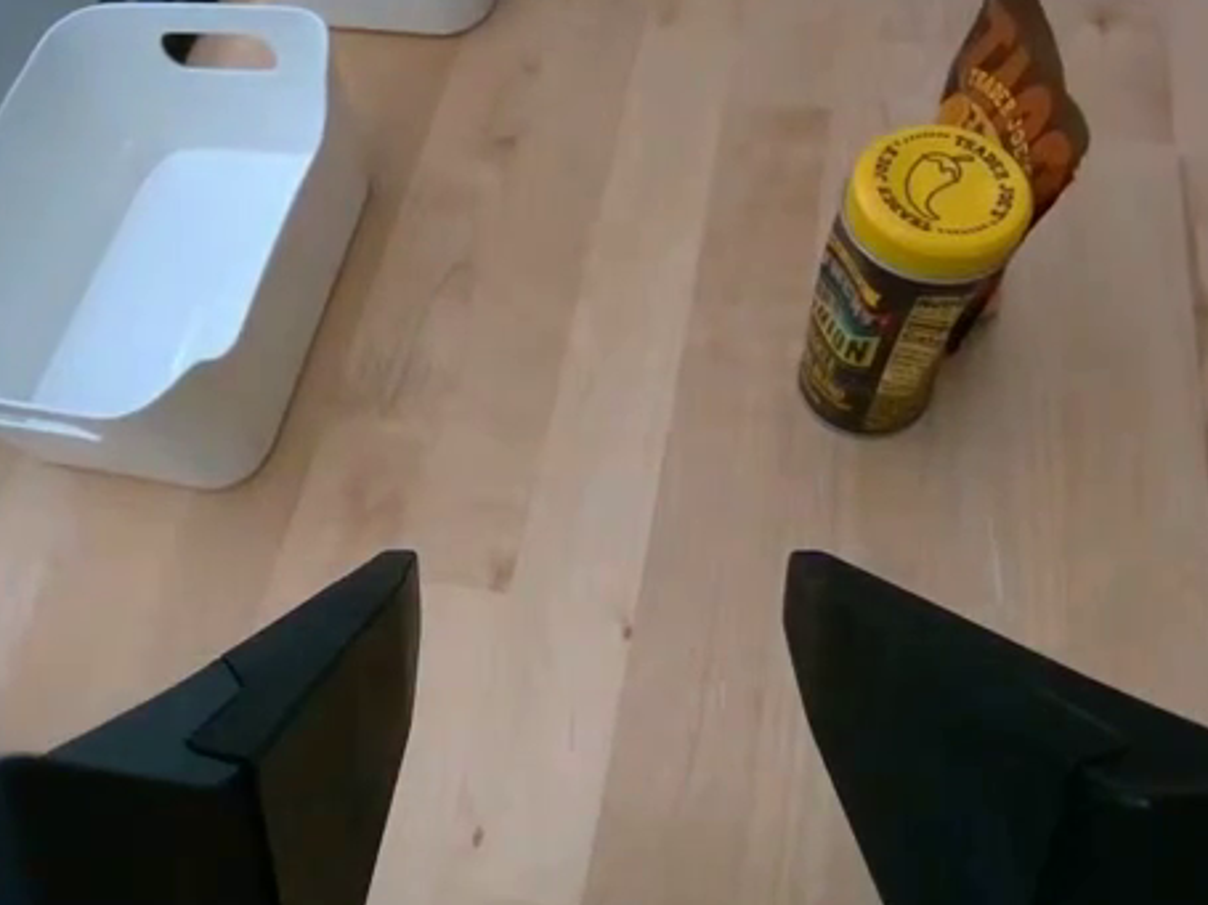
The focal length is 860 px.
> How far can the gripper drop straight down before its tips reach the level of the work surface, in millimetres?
The tips are 197 millimetres up.
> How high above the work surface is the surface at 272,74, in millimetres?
It's 51 millimetres up.
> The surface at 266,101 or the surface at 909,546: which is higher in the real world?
The surface at 266,101 is higher.
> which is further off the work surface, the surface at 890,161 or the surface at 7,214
The surface at 890,161 is higher.
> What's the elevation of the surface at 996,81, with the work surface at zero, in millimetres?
It's 98 millimetres up.
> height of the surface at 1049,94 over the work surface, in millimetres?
Its height is 112 millimetres.
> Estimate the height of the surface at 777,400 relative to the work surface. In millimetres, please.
It's 0 millimetres up.
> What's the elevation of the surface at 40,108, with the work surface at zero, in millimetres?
It's 69 millimetres up.
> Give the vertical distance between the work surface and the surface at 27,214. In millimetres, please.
Its height is 50 millimetres.
